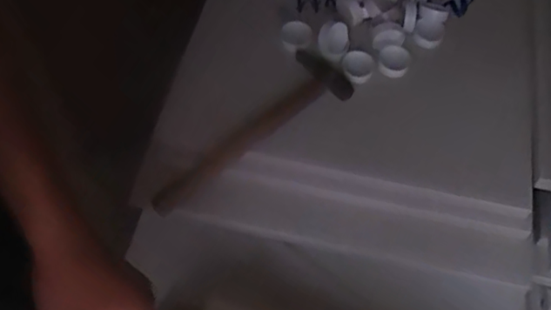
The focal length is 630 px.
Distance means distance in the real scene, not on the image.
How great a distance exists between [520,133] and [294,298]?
311 millimetres

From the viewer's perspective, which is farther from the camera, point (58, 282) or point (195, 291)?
point (195, 291)

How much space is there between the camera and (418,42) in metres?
0.69

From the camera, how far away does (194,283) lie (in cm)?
69.6

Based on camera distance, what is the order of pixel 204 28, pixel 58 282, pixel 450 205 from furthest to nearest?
pixel 204 28
pixel 450 205
pixel 58 282

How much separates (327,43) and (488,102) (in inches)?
8.30

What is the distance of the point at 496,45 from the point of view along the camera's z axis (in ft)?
2.38

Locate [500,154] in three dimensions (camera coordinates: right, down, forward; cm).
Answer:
(26.3, 0.0, 72.4)

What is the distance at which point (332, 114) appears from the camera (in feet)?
2.69

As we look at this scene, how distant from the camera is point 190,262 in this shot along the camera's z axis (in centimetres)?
69.7

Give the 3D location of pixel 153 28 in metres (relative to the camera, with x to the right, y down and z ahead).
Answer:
(-0.157, -0.164, 0.823)

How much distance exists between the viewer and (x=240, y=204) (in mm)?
650

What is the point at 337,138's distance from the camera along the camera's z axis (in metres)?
0.82

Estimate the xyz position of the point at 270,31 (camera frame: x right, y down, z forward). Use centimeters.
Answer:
(-0.6, -13.9, 71.1)

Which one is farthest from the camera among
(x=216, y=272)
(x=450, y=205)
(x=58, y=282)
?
(x=216, y=272)

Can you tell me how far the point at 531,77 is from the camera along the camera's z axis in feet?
2.23

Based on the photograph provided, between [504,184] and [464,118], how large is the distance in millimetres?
91

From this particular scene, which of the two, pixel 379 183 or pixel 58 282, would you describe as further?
pixel 379 183

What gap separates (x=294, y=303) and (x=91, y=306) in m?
0.27

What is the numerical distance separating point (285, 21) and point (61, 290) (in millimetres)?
382

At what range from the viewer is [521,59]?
27.46 inches

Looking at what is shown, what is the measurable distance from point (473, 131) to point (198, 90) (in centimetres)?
35.2
